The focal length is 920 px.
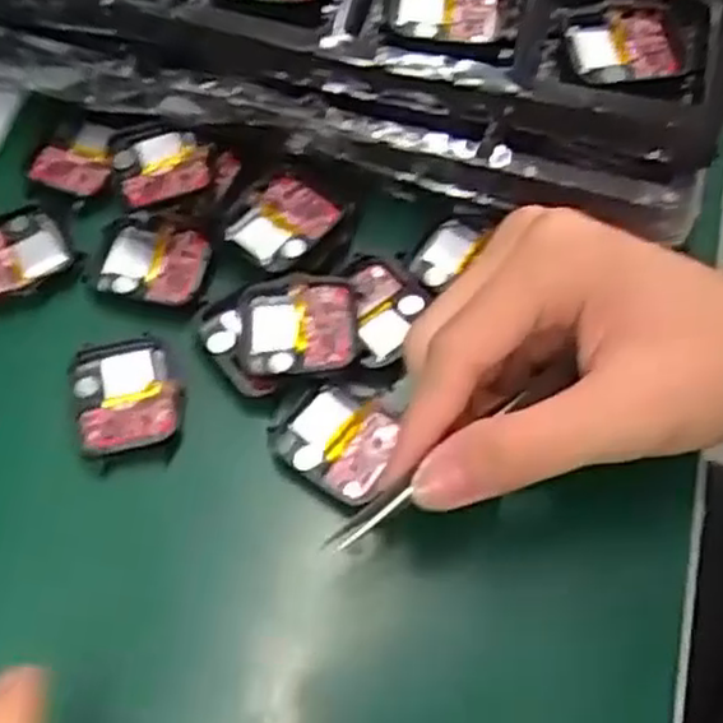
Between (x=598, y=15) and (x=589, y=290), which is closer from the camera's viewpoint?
(x=589, y=290)

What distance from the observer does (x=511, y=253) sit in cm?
28.4

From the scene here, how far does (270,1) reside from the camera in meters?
0.334

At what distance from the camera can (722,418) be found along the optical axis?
28.2 cm

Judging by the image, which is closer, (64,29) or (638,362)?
(638,362)

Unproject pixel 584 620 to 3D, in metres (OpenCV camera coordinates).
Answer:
(0.082, 0.095, 0.346)

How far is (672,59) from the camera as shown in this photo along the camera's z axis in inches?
13.09

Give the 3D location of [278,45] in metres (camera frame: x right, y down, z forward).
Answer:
(-0.029, -0.111, 0.320)

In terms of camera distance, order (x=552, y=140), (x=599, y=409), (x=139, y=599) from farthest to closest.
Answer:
(x=139, y=599)
(x=552, y=140)
(x=599, y=409)

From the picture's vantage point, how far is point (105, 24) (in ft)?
1.082

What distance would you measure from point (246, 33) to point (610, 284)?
0.501 feet

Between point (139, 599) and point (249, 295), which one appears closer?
point (249, 295)

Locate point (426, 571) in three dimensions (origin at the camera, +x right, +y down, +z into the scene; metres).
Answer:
(0.024, 0.078, 0.346)

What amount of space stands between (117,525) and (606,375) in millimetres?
214

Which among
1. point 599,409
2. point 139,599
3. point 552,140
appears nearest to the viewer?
point 599,409

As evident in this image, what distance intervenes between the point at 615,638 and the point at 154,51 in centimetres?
27.3

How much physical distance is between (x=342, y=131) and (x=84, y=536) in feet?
0.640

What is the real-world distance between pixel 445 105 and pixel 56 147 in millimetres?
161

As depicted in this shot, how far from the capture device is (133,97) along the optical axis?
0.340 meters

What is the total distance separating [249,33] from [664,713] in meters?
0.284

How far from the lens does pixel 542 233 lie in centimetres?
28.2

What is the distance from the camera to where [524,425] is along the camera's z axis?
10.74 inches

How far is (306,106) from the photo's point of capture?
0.325m
